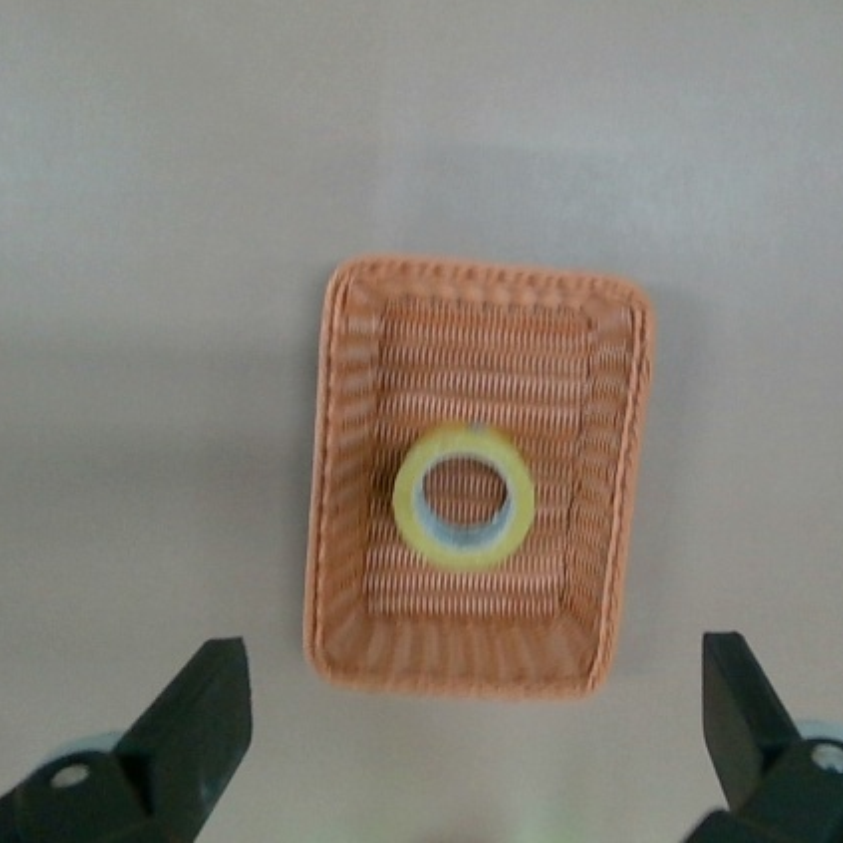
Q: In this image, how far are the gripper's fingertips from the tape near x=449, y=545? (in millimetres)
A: 450 millimeters
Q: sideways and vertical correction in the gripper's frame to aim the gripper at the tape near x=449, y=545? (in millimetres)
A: 46 millimeters to the left, 129 millimeters down
